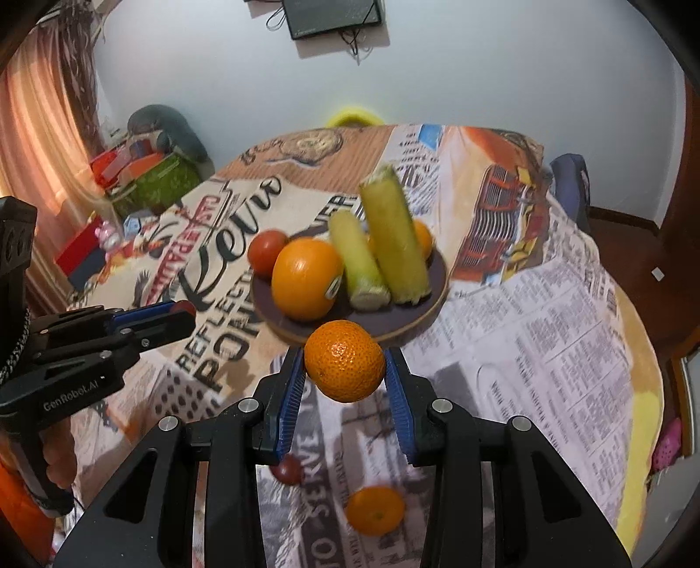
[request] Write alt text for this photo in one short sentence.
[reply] A black gripper holds an orange fruit above a table covered in a newspaper-style print.
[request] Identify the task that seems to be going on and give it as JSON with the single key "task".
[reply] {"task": "picking up and moving fruit with grippers"}
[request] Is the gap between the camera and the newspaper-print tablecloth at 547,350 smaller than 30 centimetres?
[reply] Yes.
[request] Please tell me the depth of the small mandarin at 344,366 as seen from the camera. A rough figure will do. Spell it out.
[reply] Ten centimetres.
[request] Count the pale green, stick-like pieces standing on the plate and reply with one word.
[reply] Two
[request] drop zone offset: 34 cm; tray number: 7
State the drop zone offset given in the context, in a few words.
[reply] 34 cm
